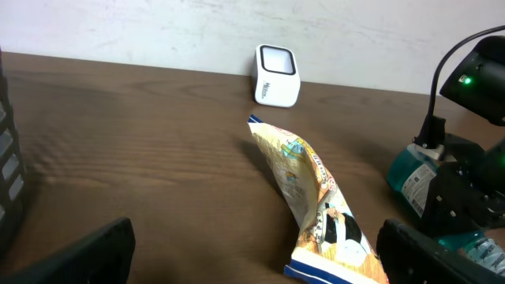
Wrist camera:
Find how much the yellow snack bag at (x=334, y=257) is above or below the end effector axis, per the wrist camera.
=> Down 0.103 m.
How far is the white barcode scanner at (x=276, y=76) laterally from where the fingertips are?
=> Right 0.042 m.
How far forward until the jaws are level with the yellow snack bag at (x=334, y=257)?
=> 0.074 m.
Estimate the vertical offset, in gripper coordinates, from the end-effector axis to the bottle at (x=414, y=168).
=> Down 0.105 m.
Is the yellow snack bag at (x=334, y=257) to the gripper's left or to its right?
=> Right.
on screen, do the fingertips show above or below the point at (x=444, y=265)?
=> Above.
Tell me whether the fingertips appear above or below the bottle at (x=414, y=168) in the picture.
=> Below.
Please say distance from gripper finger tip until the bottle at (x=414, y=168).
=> 0.317 m.
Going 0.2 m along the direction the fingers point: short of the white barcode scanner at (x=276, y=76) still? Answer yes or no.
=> Yes.
